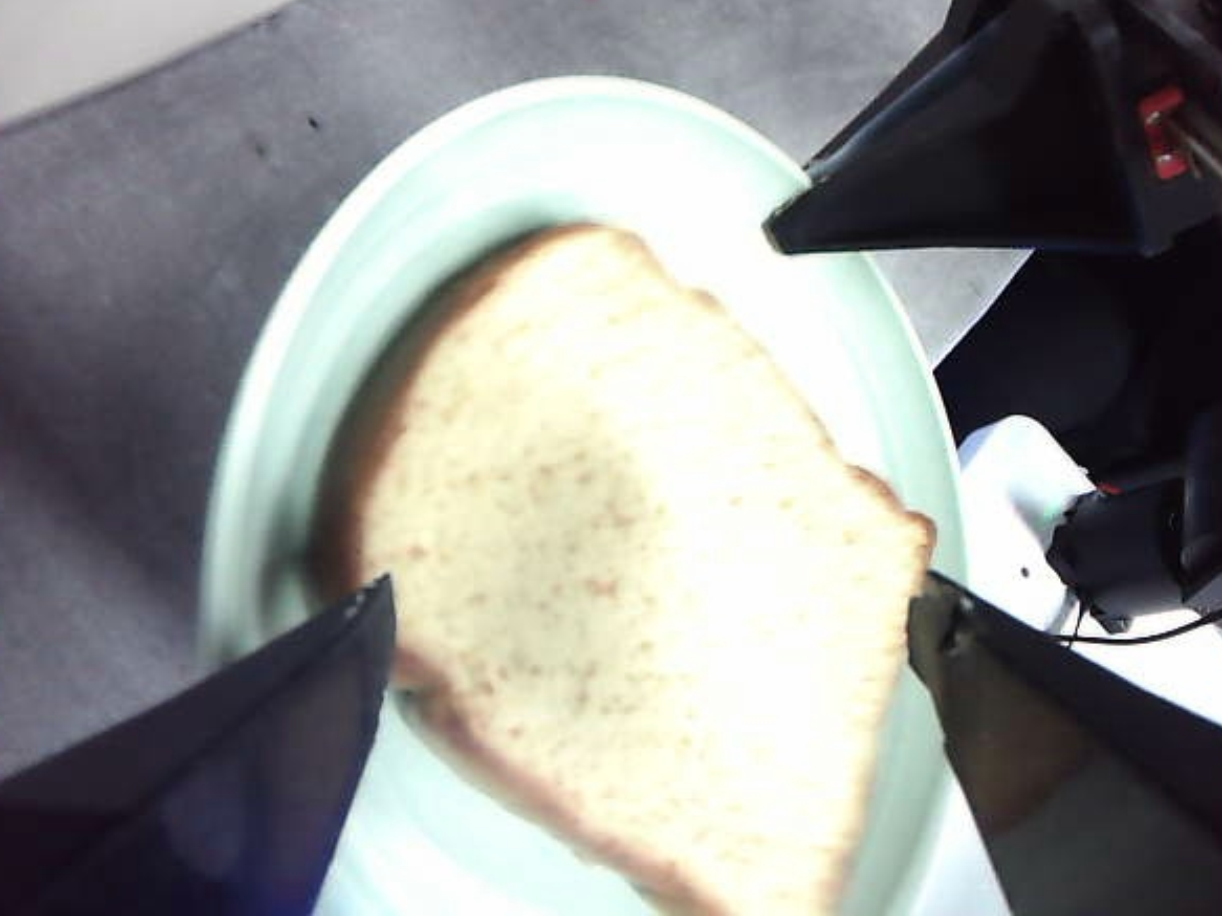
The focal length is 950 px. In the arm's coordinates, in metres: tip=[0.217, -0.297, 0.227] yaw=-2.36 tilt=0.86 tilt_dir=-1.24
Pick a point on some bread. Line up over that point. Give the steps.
Bread: pixel (621, 581)
Where the gripper would land: (572, 640)
Gap right in the picture ≈ 0.008 m
Gap up in the picture ≈ 0.010 m
Picture right, in the arm's axes = (cos(yaw), sin(yaw)) = (cos(-2.36), sin(-2.36)) = (-0.710, -0.704)
Picture up, in the arm's axes = (-sin(yaw), cos(yaw)) = (0.704, -0.710)
Move = gap right × picture right + gap up × picture up = 0.008 × (-0.710, -0.704) + 0.010 × (0.704, -0.710) = (0.001, -0.013) m
New position = tip + move = (0.217, -0.297) + (0.001, -0.013) = (0.218, -0.310) m
Length of the move = √(0.001² + (-0.013)²) = 0.013 m
Lined up to begin with (within 0.02 m)? 0.013 < 0.02, so yes
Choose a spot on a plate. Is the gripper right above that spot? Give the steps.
Plate: pixel (286, 393)
Where the gripper would land: (572, 640)
Gap right in the picture ≈ -0.050 m
Gap up in the picture ≈ 0.032 m
Picture right, in the arm's axes = (cos(yaw), sin(yaw)) = (cos(-2.36), sin(-2.36)) = (-0.710, -0.704)
Picture up, in the arm's axes = (-sin(yaw), cos(yaw)) = (0.704, -0.710)
Move = gap right × picture right + gap up × picture up = -0.050 × (-0.710, -0.704) + 0.032 × (0.704, -0.710) = (0.058, 0.012) m
New position = tip + move = (0.217, -0.297) + (0.058, 0.012) = (0.275, -0.285) m
Length of the move = √(0.058² + 0.012²) = 0.059 m
Lined up (within 0.02 m)? 0.059 ≥ 0.02, so no
